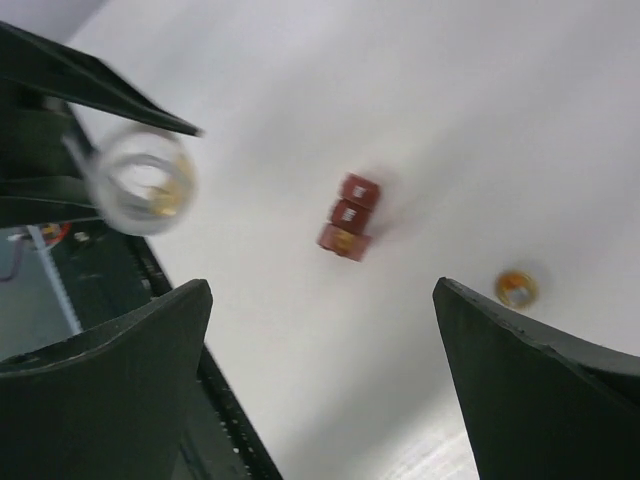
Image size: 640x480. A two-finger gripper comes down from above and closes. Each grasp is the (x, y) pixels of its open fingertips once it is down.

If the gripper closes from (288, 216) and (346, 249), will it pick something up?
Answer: No

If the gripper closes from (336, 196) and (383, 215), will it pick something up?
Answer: Yes

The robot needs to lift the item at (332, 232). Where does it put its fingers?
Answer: [[330, 202], [392, 248]]

